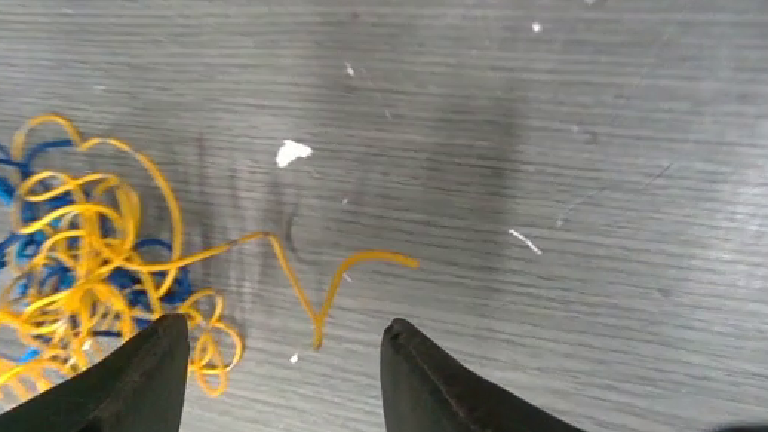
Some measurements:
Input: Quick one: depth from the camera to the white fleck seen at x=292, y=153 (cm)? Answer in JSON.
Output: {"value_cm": 17.7}
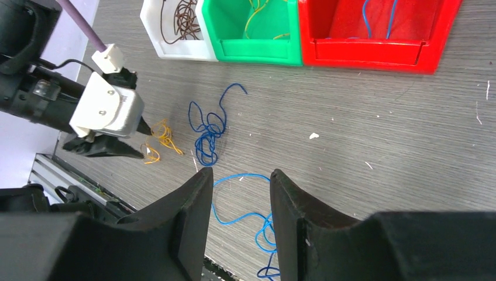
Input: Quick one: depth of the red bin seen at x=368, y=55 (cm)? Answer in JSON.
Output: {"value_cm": 23.3}
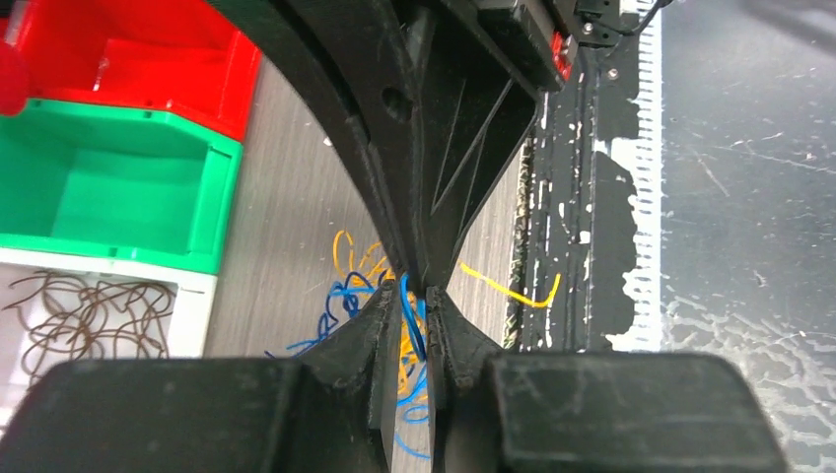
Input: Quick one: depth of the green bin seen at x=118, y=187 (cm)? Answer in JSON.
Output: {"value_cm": 40.1}
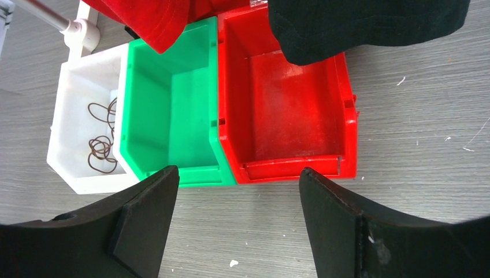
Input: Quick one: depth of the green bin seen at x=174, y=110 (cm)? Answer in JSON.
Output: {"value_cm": 35.8}
